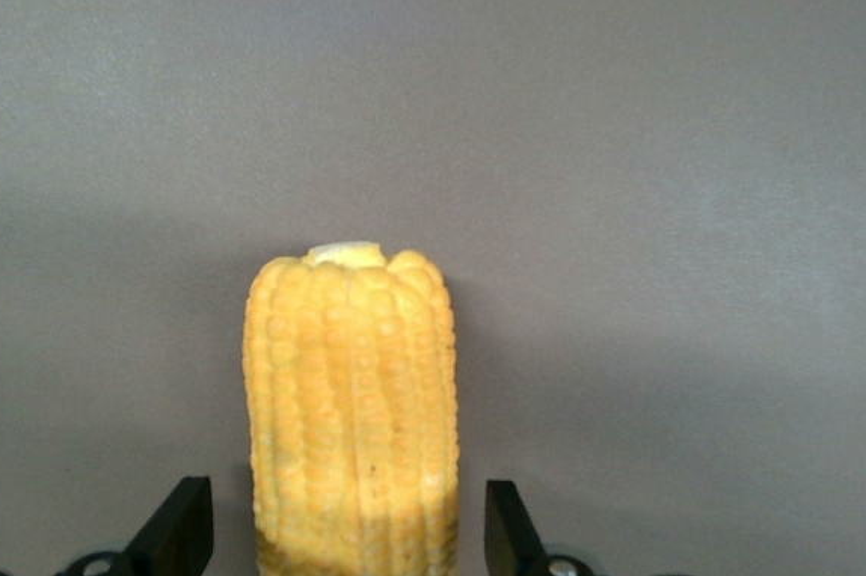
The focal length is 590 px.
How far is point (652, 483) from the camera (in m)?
0.171
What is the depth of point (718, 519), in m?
0.173
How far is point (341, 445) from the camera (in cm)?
12.3
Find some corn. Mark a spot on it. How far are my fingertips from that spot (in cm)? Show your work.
Where the fingertips would meet: pixel (353, 502), depth ≈ 16.4 cm
Corn: pixel (350, 441), depth ≈ 12.3 cm
Forward = object depth − fingertip depth = 12.3 − 16.4 = -4.1 cm
Right of the fingertips ≈ 0.2 cm
Down from the fingertips ≈ -2.8 cm
Straight-line distance = √(forward² + right² + down²) = √((-4.1)² + 0.2² + (-2.8)²) = 5.0 cm
